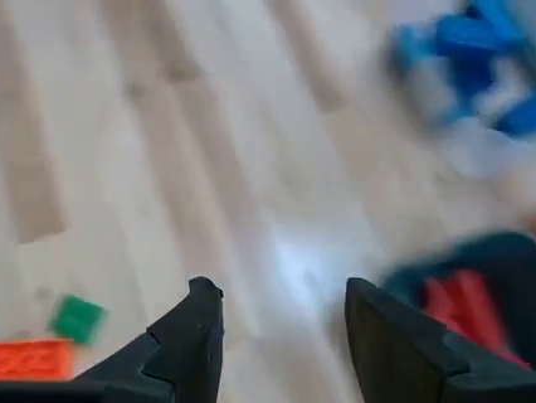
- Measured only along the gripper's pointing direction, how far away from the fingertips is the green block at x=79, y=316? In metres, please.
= 0.186
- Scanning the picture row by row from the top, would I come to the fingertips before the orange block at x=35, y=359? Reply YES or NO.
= YES
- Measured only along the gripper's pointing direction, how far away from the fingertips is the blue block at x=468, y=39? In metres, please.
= 0.325
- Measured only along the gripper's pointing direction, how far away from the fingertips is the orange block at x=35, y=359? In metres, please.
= 0.162
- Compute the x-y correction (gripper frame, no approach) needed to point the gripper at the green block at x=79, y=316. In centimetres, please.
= left 14.1, down 12.4
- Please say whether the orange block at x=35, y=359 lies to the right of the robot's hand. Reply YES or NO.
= NO
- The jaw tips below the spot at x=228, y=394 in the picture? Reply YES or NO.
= NO
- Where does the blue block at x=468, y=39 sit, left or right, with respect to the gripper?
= right
